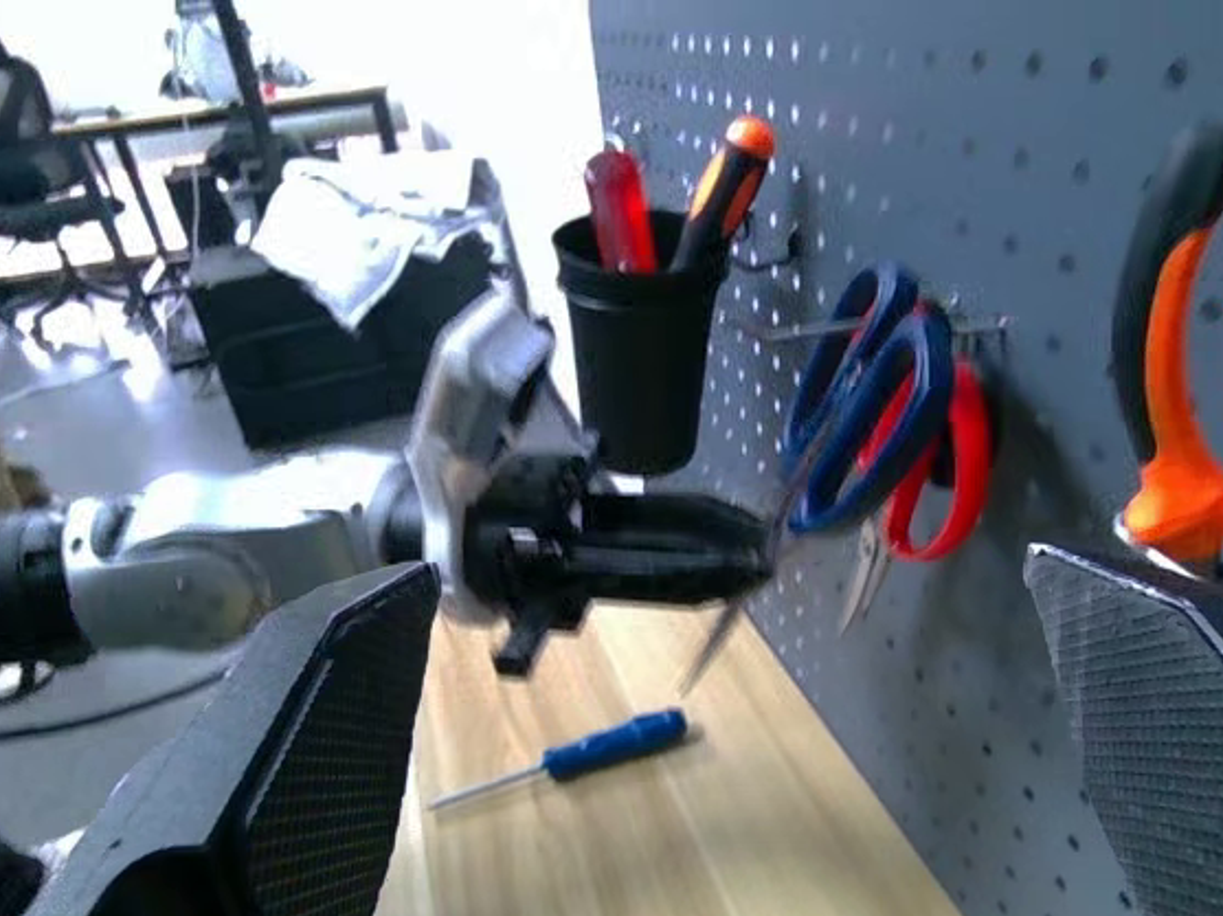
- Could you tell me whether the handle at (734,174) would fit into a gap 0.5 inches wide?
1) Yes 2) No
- 2)
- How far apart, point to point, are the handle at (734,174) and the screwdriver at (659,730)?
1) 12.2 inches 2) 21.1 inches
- 1)
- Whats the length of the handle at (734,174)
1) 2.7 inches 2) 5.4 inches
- 1)
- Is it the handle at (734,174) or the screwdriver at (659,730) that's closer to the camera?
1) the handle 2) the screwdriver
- 1)
